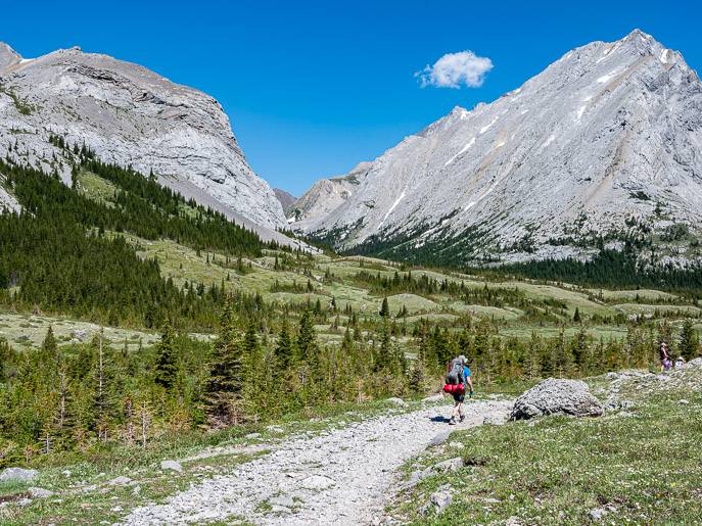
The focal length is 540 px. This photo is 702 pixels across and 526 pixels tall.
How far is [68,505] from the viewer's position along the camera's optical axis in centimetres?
1509

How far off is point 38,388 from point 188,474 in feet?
152

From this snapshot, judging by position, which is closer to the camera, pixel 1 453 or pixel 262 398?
pixel 1 453

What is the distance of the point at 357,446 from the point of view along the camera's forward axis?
2419 cm

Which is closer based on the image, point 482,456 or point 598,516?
point 598,516

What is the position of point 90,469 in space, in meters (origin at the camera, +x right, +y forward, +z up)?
(-10.63, 21.49, -8.43)

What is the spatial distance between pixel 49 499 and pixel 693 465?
58.6 ft

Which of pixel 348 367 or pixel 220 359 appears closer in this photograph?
pixel 220 359

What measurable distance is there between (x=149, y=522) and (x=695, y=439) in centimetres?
1580

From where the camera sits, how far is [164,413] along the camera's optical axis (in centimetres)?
5035

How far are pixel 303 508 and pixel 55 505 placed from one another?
725cm

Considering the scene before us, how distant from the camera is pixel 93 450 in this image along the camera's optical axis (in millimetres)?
34104

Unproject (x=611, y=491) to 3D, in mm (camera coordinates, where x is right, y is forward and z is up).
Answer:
(5835, 12299, -5149)

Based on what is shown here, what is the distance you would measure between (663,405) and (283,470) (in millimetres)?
17411

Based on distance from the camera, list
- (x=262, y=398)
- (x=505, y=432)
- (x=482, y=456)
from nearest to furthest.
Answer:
(x=482, y=456), (x=505, y=432), (x=262, y=398)

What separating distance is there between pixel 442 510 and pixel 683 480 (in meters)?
5.41

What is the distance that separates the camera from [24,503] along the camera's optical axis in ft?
51.9

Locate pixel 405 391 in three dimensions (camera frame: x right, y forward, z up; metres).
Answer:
(6.36, 63.91, -15.30)

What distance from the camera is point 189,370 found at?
7440 centimetres

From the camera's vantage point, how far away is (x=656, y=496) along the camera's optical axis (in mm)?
11756

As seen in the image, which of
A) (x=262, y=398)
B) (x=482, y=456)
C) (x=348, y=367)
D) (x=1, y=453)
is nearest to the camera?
(x=482, y=456)

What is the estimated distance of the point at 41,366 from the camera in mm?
66545

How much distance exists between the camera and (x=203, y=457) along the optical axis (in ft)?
72.7
